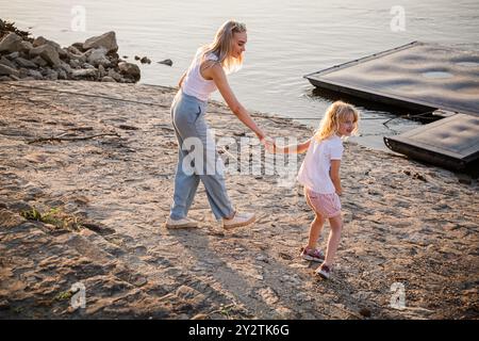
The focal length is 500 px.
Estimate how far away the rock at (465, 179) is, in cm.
832.0
